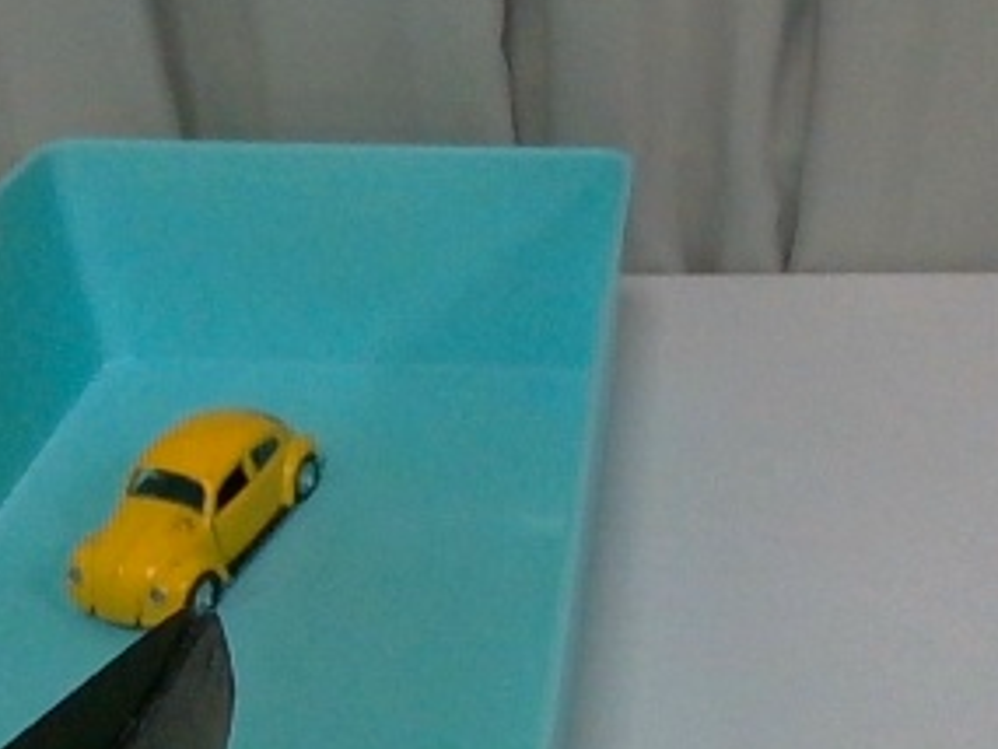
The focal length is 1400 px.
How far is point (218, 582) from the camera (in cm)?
46.1
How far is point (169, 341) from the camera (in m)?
0.60
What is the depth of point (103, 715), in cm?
8.5
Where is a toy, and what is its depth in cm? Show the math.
Pixel: (229, 474)
Edges: (103, 616), (276, 418)
Size in pixels = √((276 − 103)² + (616 − 418)²) = 263 px
Real size ≈ 8.6 cm
Depth = focal length × real size ÷ size in pixels = 1400 × 8.6 ÷ 263 = 45.8 cm
